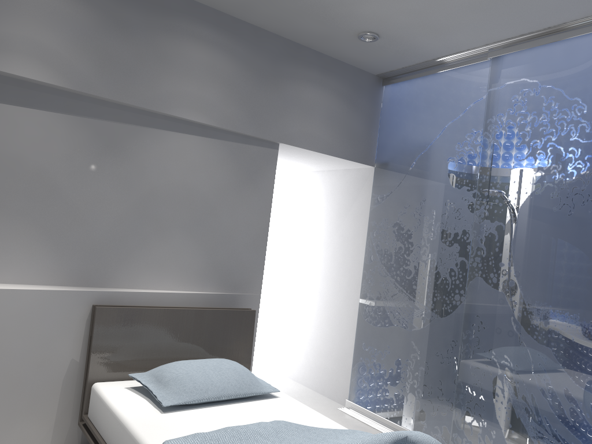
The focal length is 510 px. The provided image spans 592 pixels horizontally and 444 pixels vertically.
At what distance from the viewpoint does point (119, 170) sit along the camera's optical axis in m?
3.08

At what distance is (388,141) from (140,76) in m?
2.01

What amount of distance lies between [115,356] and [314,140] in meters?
2.05

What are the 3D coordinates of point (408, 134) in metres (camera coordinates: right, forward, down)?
(0.87, 3.98, -0.68)

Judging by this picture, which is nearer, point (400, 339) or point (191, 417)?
point (191, 417)

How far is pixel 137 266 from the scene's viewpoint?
3.16 m

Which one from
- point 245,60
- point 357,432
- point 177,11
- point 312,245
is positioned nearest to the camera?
point 357,432

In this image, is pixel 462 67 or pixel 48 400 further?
pixel 462 67

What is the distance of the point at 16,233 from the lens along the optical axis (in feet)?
9.11

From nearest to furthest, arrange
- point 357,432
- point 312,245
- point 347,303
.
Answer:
point 357,432 < point 347,303 < point 312,245

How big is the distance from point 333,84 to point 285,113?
0.53 meters

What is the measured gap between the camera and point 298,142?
3793 mm

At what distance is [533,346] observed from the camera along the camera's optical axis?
2.96 metres

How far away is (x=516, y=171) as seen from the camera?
10.4 ft

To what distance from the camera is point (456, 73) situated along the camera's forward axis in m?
3.67

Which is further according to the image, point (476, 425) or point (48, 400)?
point (476, 425)

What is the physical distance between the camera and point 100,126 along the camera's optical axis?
118 inches

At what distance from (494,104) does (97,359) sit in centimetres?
289

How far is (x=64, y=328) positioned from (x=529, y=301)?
2643 millimetres

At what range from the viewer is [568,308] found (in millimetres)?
2824

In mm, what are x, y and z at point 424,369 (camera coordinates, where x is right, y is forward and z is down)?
(899, 3597, 1036)

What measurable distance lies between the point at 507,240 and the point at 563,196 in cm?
42

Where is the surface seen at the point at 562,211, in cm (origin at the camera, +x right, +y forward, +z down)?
(151, 291, -6)
